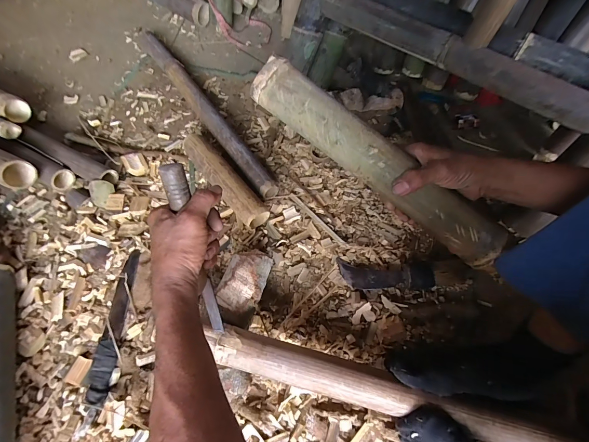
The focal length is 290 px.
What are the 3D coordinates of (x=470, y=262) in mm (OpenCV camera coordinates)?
(239, 56, 392)

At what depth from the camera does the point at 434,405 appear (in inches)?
16.15

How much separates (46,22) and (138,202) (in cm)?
77.4

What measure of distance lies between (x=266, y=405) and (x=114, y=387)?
0.242 metres

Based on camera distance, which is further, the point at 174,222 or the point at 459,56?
the point at 459,56

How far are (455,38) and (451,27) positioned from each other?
0.208 ft

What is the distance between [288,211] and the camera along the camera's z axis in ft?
2.055

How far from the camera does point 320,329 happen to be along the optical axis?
1.685ft

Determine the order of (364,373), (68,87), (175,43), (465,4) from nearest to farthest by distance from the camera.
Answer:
(364,373) → (465,4) → (68,87) → (175,43)

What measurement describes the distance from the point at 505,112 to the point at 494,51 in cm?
28.4

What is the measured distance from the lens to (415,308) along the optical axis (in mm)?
539

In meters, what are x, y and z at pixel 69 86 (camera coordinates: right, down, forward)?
(-0.598, -0.358, 0.770)

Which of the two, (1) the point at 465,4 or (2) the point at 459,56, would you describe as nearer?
(2) the point at 459,56

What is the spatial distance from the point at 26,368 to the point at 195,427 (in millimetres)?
455

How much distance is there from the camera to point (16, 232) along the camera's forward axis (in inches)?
22.52

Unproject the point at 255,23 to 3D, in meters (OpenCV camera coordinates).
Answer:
(-0.127, -0.649, 0.949)

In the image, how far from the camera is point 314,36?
67.3 cm

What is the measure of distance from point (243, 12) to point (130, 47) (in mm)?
368

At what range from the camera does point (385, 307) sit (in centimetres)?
53.5

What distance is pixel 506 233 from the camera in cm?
37.3

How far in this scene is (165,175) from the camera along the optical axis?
0.298 m

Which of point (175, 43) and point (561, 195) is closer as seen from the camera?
point (561, 195)

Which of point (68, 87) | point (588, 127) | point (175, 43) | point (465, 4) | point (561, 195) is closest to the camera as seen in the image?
point (561, 195)
